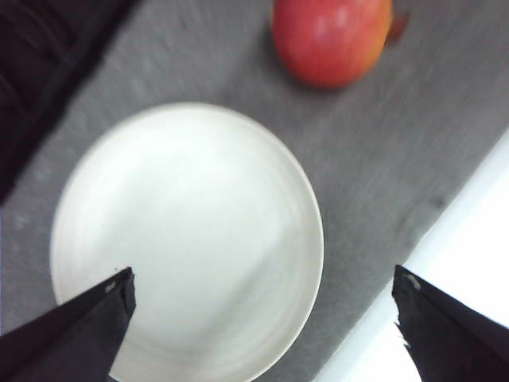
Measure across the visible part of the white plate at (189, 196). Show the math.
True size ≈ 20.4 cm
Edges: (52, 242), (322, 242)
Apparent size = 322 - 52 = 270 px
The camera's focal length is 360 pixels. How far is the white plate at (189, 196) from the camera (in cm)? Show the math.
Depth = focal length · true size / apparent size = 360 · 20.4 / 270 = 27.2 cm
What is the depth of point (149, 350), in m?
0.269
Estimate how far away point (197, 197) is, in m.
0.285
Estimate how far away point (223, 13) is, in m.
0.308
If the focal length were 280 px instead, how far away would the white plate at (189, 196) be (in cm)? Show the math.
Depth = focal length · true size / apparent size = 280 · 20.4 / 270 = 21.2 cm
